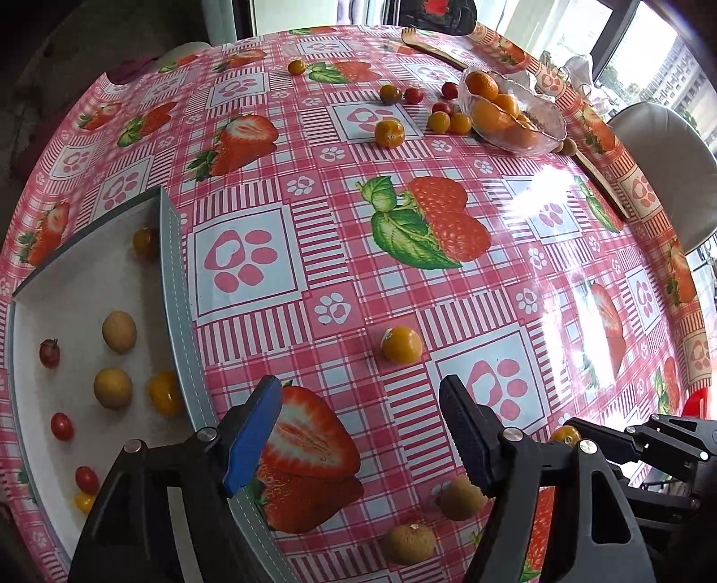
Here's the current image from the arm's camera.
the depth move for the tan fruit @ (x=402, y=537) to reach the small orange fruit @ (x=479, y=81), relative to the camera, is farther
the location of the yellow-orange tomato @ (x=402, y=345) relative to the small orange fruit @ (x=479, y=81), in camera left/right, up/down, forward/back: 3.8 in left, 9.4 in down and 2.0 in back
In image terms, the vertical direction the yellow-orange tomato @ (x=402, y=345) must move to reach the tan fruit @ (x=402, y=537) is down.
